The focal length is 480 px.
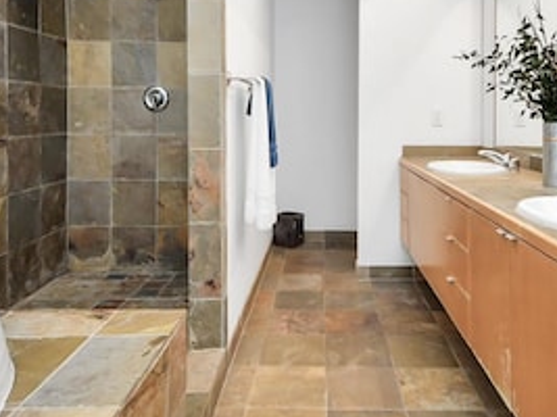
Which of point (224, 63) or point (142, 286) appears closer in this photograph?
point (224, 63)

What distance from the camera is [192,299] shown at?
1974 mm

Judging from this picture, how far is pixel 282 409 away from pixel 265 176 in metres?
0.88

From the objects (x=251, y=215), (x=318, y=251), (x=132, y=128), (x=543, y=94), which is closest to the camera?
(x=543, y=94)

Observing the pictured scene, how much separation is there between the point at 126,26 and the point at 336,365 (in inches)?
85.7

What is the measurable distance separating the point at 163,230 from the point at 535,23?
2356mm

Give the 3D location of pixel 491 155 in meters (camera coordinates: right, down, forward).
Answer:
(1.14, -0.29, 2.41)

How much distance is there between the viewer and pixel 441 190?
1926mm

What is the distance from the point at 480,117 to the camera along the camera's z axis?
8.71 feet

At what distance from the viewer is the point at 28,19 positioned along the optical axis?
8.24 ft

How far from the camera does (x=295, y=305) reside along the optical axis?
8.64 ft

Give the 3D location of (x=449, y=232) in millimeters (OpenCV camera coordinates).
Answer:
(678, 77, 1848)

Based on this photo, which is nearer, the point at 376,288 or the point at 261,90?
the point at 261,90

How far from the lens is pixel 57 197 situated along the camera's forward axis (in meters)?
2.96

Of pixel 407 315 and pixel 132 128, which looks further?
pixel 132 128

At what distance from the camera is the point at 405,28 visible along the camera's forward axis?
259 centimetres

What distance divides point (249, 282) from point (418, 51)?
1.60 metres

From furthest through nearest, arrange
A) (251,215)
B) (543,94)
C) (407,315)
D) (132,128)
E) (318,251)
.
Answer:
(318,251), (132,128), (407,315), (251,215), (543,94)

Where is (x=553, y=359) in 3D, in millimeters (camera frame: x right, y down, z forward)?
(619, 322, 1084)

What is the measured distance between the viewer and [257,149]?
207 cm

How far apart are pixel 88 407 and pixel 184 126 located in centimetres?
213

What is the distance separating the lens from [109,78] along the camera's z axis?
2.87 m

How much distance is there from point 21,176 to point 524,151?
8.38ft
